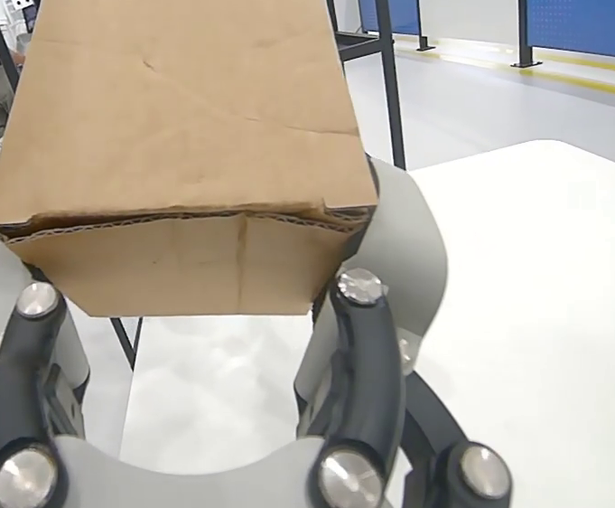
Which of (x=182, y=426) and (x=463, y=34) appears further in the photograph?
(x=463, y=34)

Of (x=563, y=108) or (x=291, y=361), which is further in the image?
(x=563, y=108)

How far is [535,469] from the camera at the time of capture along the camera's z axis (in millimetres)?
319

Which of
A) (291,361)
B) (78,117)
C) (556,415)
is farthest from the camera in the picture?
(291,361)

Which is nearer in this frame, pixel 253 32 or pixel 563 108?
pixel 253 32

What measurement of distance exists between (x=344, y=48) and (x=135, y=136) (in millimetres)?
857

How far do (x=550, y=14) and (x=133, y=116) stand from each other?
3.202m

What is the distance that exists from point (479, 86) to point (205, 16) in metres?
3.038

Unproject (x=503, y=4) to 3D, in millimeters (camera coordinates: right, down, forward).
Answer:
(1288, -1580, 2862)

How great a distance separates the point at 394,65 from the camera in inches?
35.91

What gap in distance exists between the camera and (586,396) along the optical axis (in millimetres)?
355

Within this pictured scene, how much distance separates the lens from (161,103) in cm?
9.0

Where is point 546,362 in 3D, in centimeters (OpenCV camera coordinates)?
(17.2, 7.9, 38.2)

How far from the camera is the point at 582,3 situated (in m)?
2.393

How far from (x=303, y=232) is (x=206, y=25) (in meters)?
0.056

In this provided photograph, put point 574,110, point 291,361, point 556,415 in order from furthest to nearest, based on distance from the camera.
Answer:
point 574,110 > point 291,361 > point 556,415

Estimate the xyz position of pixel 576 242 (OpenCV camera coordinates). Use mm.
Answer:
(258, -11, 490)

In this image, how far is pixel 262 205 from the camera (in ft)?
0.286

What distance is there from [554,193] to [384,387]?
0.564m

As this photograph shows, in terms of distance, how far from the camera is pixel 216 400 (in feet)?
1.255

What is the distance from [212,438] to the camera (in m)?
0.355

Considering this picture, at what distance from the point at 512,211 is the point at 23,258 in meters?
0.545

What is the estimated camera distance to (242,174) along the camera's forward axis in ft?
0.290
